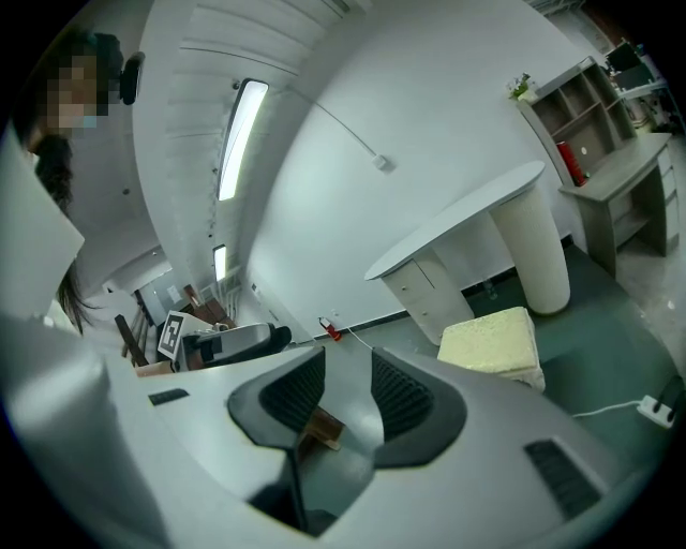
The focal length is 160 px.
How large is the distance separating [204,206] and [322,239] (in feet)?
5.187

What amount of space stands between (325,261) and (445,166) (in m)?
1.451

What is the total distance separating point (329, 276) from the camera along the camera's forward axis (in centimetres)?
193.4

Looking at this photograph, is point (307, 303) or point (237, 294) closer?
point (307, 303)

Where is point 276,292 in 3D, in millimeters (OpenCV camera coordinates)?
(-1327, 409, 2924)

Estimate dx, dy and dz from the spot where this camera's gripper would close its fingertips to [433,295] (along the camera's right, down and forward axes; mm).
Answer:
(520, 91, 765)

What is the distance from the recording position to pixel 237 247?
2.968 meters

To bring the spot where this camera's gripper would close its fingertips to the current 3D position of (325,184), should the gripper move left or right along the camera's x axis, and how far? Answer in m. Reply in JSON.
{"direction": "left", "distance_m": 0.181}

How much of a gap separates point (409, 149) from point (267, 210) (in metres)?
1.814

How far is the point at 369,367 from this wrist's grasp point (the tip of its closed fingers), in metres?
1.580

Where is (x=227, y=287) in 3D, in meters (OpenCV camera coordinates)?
(-3.122, 0.455, 3.720)

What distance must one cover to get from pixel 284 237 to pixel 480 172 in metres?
2.109

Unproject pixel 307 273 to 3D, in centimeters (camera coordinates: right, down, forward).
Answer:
(-52.1, 4.3, 214.5)

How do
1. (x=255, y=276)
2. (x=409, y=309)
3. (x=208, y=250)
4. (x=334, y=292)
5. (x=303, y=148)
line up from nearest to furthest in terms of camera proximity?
(x=409, y=309), (x=303, y=148), (x=334, y=292), (x=208, y=250), (x=255, y=276)

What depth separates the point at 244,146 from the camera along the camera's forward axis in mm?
1021

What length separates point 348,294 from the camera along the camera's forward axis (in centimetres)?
192.2

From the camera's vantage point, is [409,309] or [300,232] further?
[300,232]

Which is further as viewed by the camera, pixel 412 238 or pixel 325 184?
pixel 325 184

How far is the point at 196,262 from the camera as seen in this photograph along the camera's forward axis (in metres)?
2.252

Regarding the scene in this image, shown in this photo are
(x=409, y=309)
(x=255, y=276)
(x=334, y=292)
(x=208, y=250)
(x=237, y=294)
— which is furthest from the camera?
(x=237, y=294)

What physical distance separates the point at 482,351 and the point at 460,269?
89.6 cm

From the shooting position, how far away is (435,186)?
962 millimetres

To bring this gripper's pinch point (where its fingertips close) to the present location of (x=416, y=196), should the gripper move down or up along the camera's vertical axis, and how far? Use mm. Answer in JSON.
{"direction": "up", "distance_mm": 594}

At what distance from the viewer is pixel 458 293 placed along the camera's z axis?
0.921 meters

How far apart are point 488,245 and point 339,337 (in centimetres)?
220.7

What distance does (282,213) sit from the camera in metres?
1.845

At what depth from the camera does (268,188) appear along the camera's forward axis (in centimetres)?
176.1
